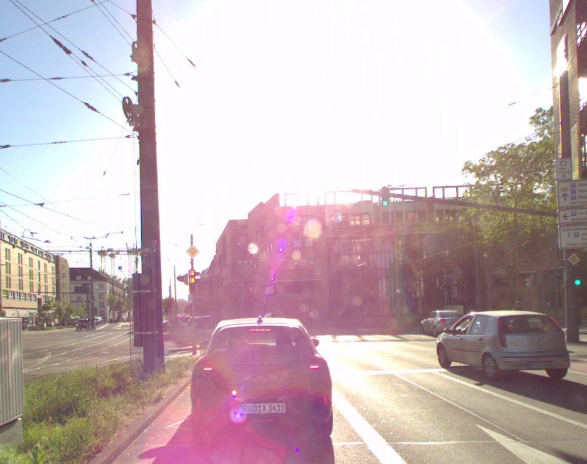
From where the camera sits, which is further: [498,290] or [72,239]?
[498,290]

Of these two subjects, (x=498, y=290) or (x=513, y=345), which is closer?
(x=513, y=345)

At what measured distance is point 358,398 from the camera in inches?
311

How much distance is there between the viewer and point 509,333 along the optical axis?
31.7ft

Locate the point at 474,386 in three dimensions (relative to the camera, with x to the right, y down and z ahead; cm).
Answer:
(347, 298, 916)

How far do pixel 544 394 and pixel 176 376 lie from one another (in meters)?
7.05

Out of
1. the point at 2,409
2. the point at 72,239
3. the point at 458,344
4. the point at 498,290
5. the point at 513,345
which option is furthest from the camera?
the point at 498,290

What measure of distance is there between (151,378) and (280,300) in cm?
6628

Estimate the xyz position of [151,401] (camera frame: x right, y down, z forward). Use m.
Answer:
(-2.34, 2.73, 7.33)

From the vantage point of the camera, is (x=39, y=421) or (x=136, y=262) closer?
(x=39, y=421)

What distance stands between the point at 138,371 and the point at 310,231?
65934 mm

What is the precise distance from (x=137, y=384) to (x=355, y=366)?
6131 millimetres

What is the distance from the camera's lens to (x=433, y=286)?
72.0 meters

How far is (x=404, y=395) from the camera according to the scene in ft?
26.9

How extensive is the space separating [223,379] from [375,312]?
68482 mm

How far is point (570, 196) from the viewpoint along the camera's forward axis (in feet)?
70.7

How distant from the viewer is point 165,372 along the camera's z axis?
10345 mm

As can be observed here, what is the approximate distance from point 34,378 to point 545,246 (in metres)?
58.2

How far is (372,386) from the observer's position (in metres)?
9.28

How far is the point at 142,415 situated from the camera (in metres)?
6.23

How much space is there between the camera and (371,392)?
8.56 metres

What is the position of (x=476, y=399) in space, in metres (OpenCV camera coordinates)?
(3.03, 2.78, 7.86)

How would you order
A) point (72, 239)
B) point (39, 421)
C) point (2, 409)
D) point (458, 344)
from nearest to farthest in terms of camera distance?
point (2, 409), point (39, 421), point (458, 344), point (72, 239)
